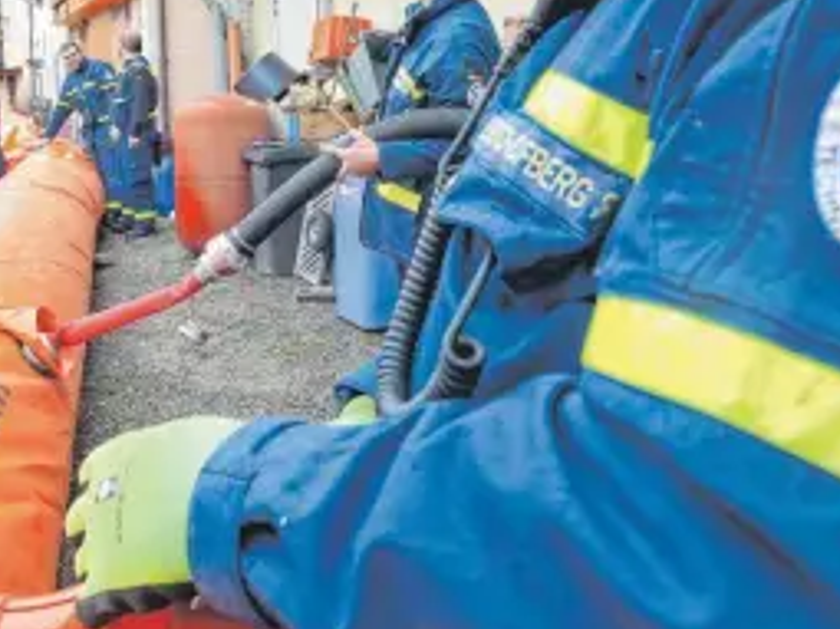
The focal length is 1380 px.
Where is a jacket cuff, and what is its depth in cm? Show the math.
Location: (228, 521)
Edge pixels: (219, 610), (242, 429)
Span in the image = √((242 − 219)² + (610 − 429)²) = 182 px
Physical span ≈ 10.2 cm
Distance = focal length × physical span ÷ span in the image = 1380 × 10.2 ÷ 182 = 77.3 cm
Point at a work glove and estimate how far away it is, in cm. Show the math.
Location: (140, 518)
Edge pixels: (97, 627), (182, 419)
Span in the image = √((182 − 97)² + (627 − 419)²) = 225 px
Physical span ≈ 13.2 cm
Distance = focal length × physical span ÷ span in the image = 1380 × 13.2 ÷ 225 = 81.0 cm
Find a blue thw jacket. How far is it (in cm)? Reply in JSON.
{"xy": [426, 83], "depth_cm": 311.9}
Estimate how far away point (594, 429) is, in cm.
68.8
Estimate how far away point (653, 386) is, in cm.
67.1
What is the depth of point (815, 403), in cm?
63.5
